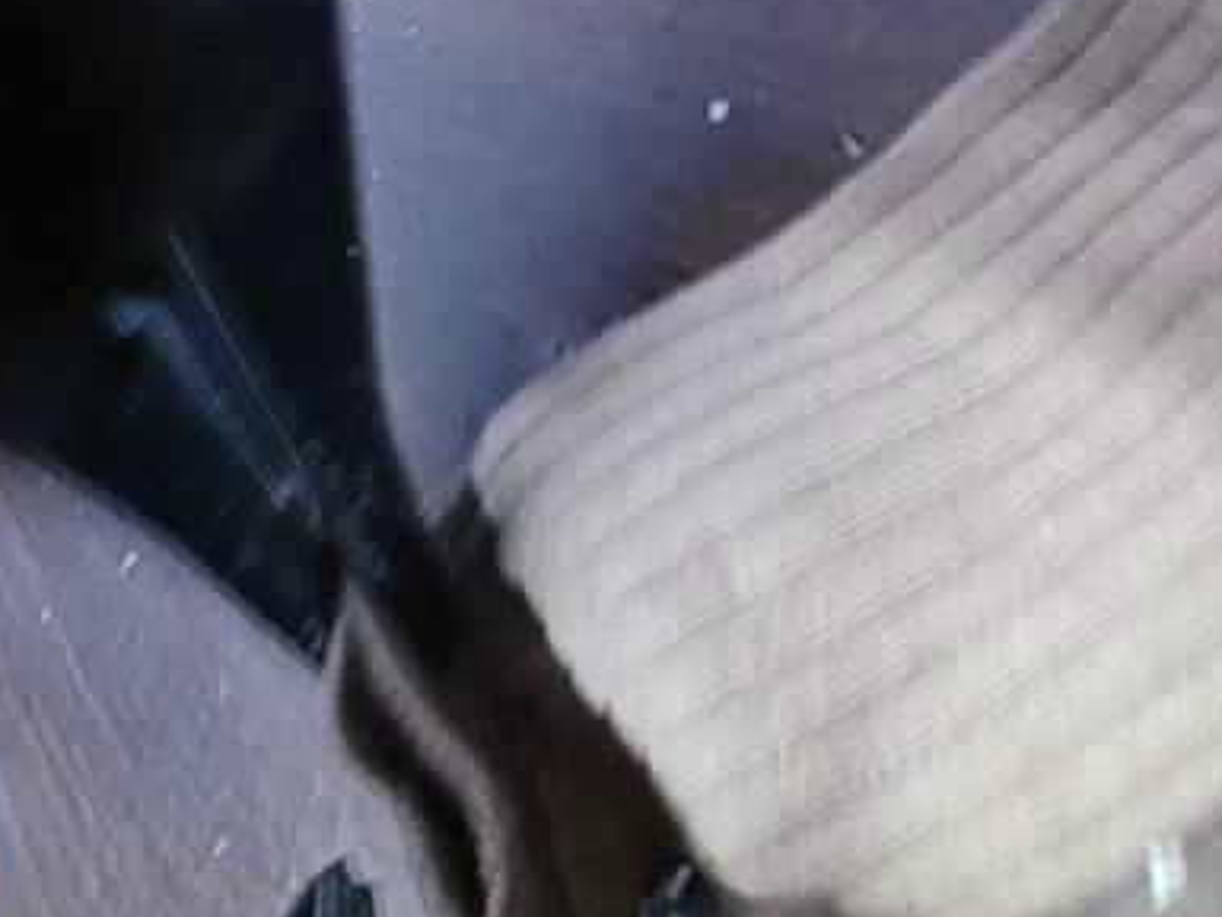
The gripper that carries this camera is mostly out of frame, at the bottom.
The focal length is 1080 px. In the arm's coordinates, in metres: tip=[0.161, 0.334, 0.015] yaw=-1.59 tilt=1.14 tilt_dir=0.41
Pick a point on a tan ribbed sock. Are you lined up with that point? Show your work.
Tan ribbed sock: at (1000, 514)
Spot straight below the gripper: (602, 909)
Error right in the picture ≈ 0.047 m
Error up in the picture ≈ 0.032 m
Picture right, in the arm's axes = (cos(yaw), sin(yaw)) = (cos(-1.59), sin(-1.59)) = (-0.019, -1.000)
Picture up, in the arm's axes = (-sin(yaw), cos(yaw)) = (1.000, -0.019)
Move = error right × picture right + error up × picture up = 0.047 × (-0.019, -1.000) + 0.032 × (1.000, -0.019) = (0.031, -0.048) m
Goal = tip + move = (0.161, 0.334) + (0.031, -0.048) = (0.192, 0.286) m
Distance to move = √(0.031² + (-0.048)²) = 0.057 m
Lined up (within 0.02 m)? 0.057 ≥ 0.02, so no
